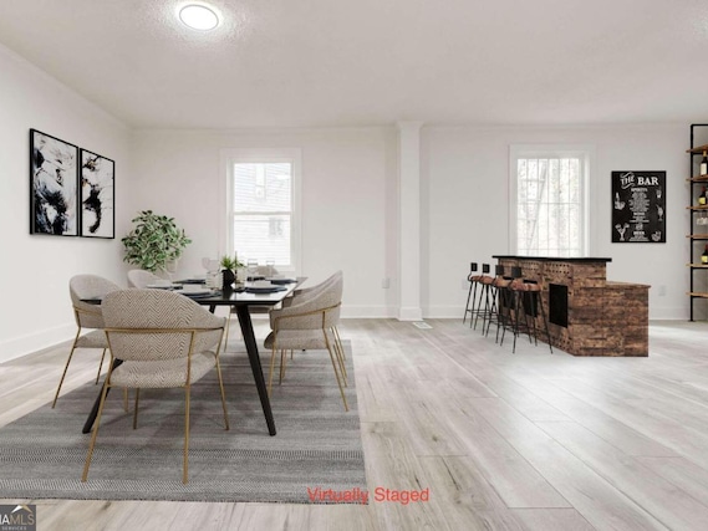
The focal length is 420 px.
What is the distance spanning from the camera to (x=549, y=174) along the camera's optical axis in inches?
263

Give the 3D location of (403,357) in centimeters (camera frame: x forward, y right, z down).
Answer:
(403, 48, 89)

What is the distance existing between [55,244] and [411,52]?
4429 millimetres

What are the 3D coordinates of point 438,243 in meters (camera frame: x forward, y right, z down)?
(6.62, 1.35, -0.36)

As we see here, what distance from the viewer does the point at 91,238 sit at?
551 centimetres

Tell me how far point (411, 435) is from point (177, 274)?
18.3 feet

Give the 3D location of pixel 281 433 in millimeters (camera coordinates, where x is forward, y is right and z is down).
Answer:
(2262, -391, 913)

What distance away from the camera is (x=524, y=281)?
483cm

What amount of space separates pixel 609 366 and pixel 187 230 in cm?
594

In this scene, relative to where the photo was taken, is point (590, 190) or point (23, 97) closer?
point (23, 97)

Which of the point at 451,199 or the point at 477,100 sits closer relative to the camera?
the point at 477,100

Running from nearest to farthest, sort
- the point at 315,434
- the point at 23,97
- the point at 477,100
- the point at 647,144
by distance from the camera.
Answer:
the point at 315,434, the point at 23,97, the point at 477,100, the point at 647,144

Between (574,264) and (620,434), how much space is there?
2.27 meters

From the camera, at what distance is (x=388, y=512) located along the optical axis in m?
1.57

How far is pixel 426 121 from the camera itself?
6233 millimetres

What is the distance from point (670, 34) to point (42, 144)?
6.32 metres

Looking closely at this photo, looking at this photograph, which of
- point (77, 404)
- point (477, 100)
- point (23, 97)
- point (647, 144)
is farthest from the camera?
point (647, 144)

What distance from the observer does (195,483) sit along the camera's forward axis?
1.75m

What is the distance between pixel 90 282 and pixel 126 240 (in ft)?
12.4

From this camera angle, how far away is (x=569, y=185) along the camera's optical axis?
21.9 feet

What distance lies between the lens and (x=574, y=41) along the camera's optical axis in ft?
12.8

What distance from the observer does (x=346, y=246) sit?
6625mm
